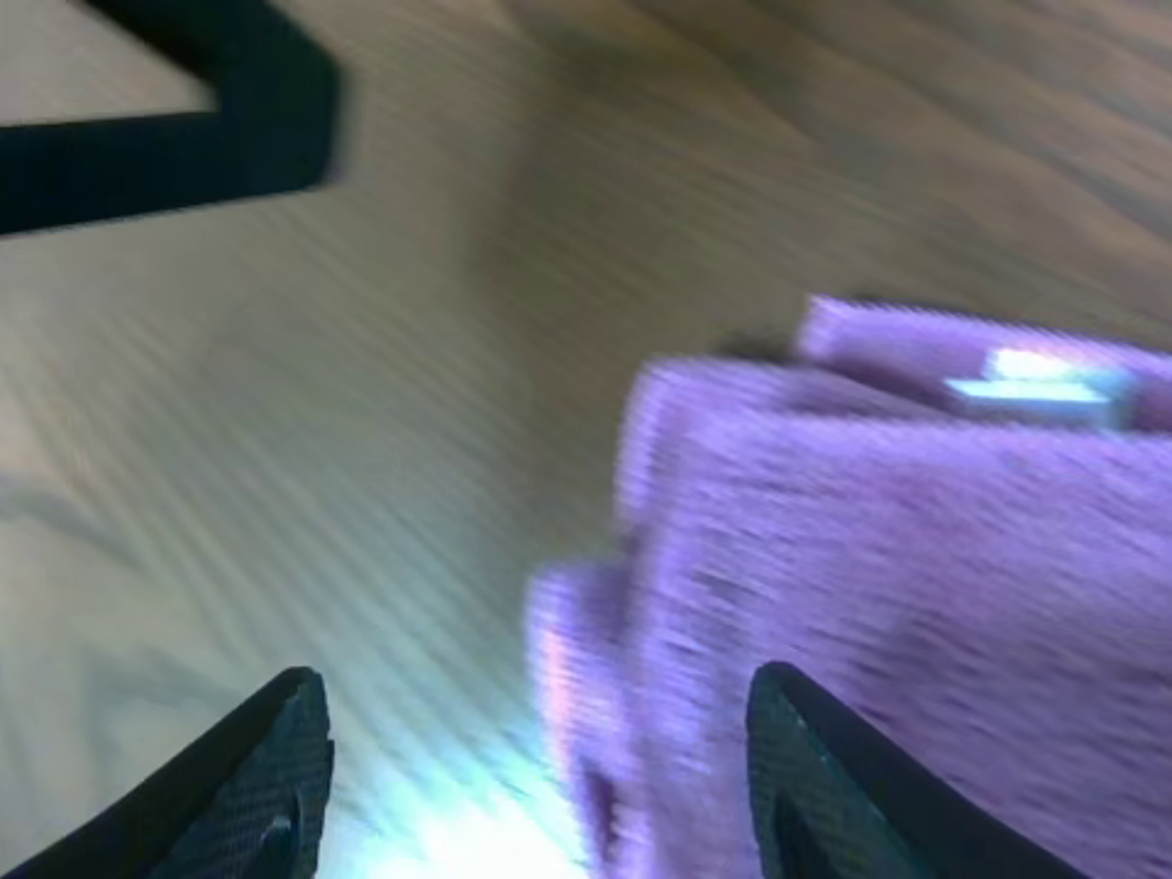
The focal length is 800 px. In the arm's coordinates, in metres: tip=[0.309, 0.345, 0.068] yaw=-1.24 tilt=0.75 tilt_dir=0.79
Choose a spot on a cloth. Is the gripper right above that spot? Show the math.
Cloth: at (1146, 711)
Going straight down, the gripper lands at: (606, 701)
Gap right in the picture: about 0.078 m
Gap up in the picture: about -0.001 m
Picture right, in the arm's axes = (cos(yaw), sin(yaw)) = (cos(-1.24), sin(-1.24)) = (0.325, -0.946)
Picture up, in the arm's axes = (-sin(yaw), cos(yaw)) = (0.946, 0.325)
Move = gap right * picture right + gap up * picture up = 0.078 * (0.325, -0.946) + (-0.001) * (0.946, 0.325) = (0.024, -0.074) m
Goal = tip + move = (0.309, 0.345) + (0.024, -0.074) = (0.333, 0.271) m
Length of the move = sqrt(0.024^2 + (-0.074)^2) = 0.078 m
Lined up (within 0.02 m)? 0.078 >= 0.02, so no
